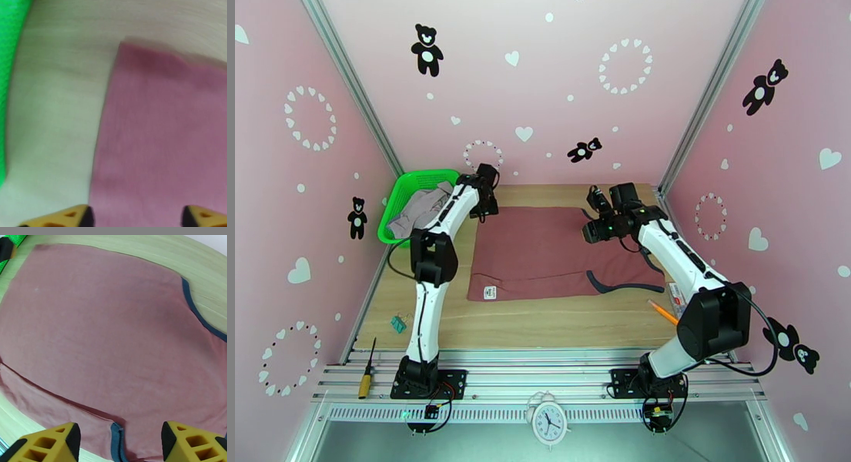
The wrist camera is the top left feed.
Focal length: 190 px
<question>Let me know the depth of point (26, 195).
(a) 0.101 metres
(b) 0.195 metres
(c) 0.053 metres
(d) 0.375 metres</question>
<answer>(b) 0.195 metres</answer>
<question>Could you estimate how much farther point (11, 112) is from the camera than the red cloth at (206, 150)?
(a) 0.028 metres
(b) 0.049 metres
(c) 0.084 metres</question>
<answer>(a) 0.028 metres</answer>
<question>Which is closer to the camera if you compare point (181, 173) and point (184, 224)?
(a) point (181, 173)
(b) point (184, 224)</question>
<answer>(b) point (184, 224)</answer>
